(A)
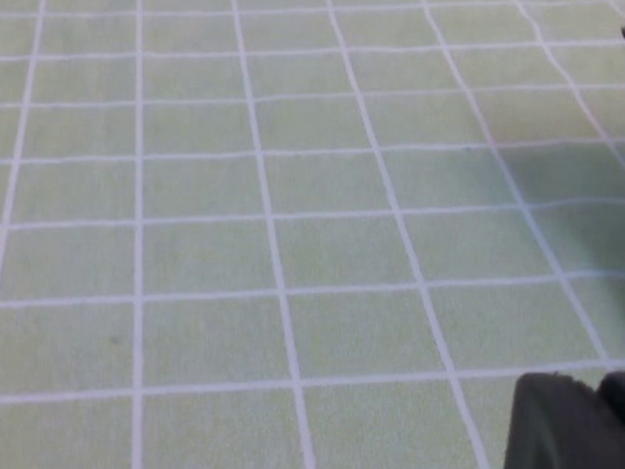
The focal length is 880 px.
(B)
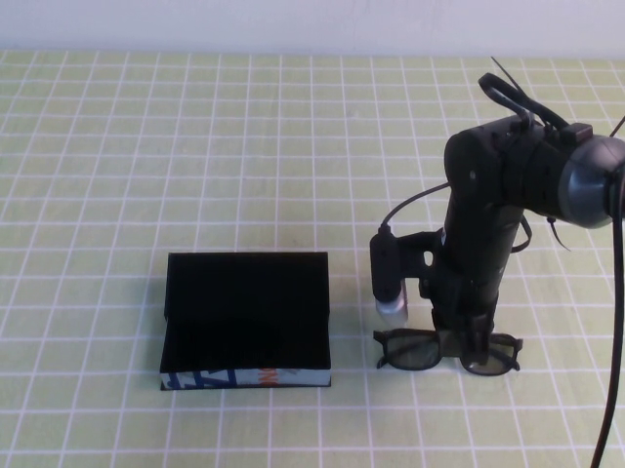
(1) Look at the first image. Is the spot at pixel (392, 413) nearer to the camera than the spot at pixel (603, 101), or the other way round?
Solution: The spot at pixel (392, 413)
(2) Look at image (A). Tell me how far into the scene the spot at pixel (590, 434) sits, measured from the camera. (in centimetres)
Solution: About 9.6 cm
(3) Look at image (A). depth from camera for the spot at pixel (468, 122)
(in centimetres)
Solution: About 38.5 cm
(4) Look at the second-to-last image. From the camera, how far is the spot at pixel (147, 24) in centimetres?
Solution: About 42.9 cm
